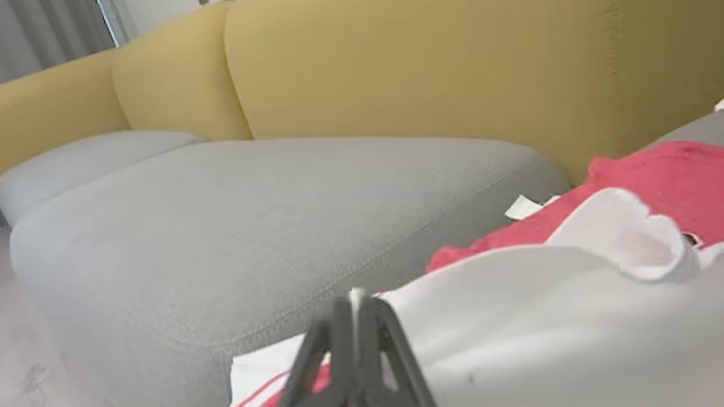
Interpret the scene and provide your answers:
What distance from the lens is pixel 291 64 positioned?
4.309 ft

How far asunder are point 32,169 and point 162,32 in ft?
2.235

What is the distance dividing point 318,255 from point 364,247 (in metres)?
0.047

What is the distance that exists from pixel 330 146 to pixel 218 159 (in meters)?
0.236

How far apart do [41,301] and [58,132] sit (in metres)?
1.661

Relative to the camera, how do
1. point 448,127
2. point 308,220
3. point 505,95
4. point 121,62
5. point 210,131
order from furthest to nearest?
point 121,62, point 210,131, point 448,127, point 505,95, point 308,220

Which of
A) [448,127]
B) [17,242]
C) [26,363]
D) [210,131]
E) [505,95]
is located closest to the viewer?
[505,95]

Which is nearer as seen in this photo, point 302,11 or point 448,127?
point 448,127

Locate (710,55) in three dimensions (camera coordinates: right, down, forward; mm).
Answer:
(474, -201, 821)

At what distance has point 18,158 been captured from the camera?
7.991 feet

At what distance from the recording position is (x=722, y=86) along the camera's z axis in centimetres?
85.2

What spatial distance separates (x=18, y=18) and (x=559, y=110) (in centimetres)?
320.0

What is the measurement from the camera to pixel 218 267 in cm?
61.5

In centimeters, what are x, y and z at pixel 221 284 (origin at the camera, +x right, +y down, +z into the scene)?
(-14.0, 8.1, 57.8)

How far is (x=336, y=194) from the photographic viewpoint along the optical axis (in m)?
0.712

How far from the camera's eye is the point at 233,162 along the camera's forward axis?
103.6 cm

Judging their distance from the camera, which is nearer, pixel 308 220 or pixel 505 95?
pixel 308 220

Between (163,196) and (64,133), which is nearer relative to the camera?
(163,196)

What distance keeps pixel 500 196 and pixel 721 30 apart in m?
0.432

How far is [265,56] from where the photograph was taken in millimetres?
1403

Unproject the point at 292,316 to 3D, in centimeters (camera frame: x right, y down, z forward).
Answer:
(-6.3, 10.3, 52.1)

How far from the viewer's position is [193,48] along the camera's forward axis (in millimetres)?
1704

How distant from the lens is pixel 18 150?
2430 mm
